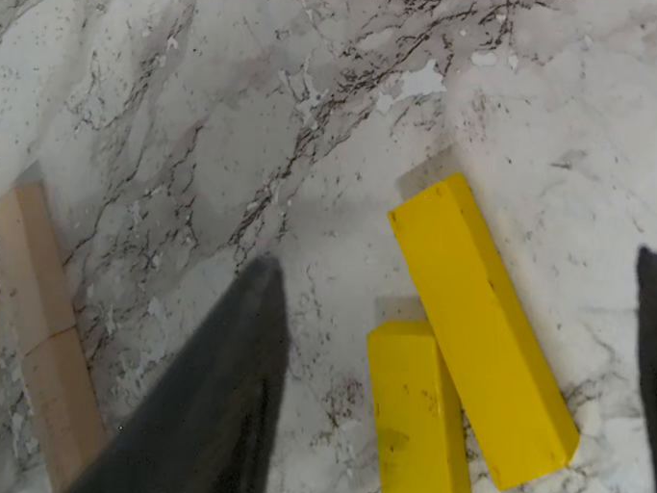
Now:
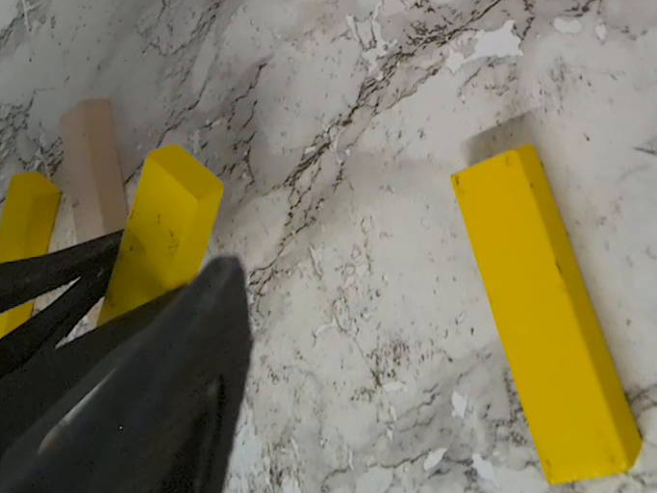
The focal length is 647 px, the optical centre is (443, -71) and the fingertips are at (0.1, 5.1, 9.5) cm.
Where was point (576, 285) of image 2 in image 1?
[509, 298]
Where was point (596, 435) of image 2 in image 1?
[538, 436]
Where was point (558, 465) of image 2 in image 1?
[507, 472]
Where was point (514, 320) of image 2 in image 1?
[456, 341]
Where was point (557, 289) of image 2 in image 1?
[492, 305]
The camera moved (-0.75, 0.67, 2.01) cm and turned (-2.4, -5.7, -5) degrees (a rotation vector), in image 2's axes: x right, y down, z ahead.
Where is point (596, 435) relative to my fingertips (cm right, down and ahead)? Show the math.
Match in image 1: (538, 436)
Lens distortion: small
Corrected for the turn = (538, 436) rotated by (2.4, 5.7, 5) degrees = (558, 410)
Disparity in x = 558 − 596 = -38 px
Pixels from centre = 558 − 443 = 115 px
Depth = (focal length × move right − pixels from centre × move ahead) ÷ disparity = (647 × (-0.75) − 115 × 2.01) ÷ (-38) = (-485.25 − 231.15) ÷ (-38) = -716.4 ÷ (-38) = 18.9 cm
Right of the camera ≈ 4.4 cm
Down from the camera ≈ 13.8 cm
Offset = (right, down, depth) − fingertips = (4.4, 13.8, 18.9) − (0.1, 5.1, 9.5) = (4.3, 8.7, 9.4) cm
Would closing now pinch that exact spot? no
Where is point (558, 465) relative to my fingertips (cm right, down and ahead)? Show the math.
Match in image 1: (507, 472)
Lens distortion: small, but non-square pixels can throw off triangulation
Estimated depth ≈ 20.1 cm
Right of the camera ≈ 3.6 cm
Down from the camera ≈ 15.6 cm
Offset = (right, down, depth) − fingertips = (3.6, 15.6, 20.1) − (0.1, 5.1, 9.5) = (3.5, 10.5, 10.6) cm
Would closing now pinch that exact spot? no
